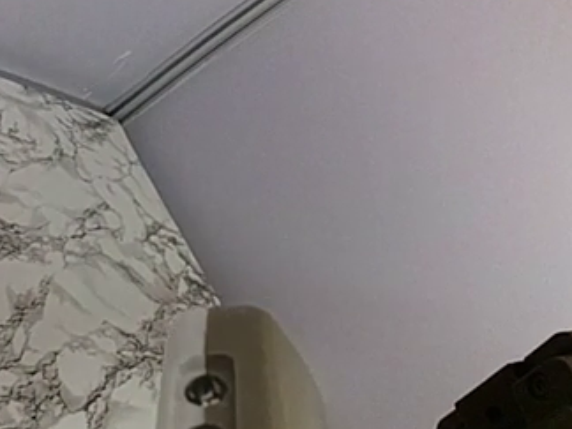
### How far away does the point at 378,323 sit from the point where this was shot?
83.9 centimetres

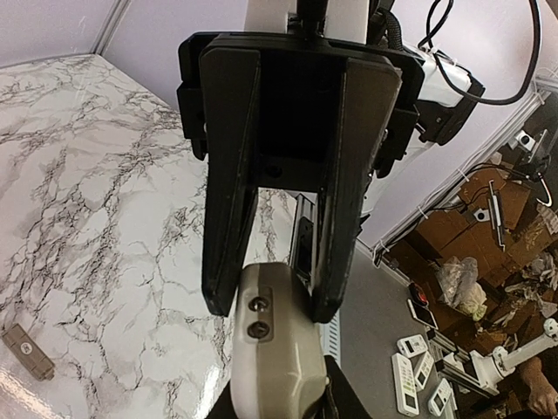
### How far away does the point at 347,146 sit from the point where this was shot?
7.7 centimetres

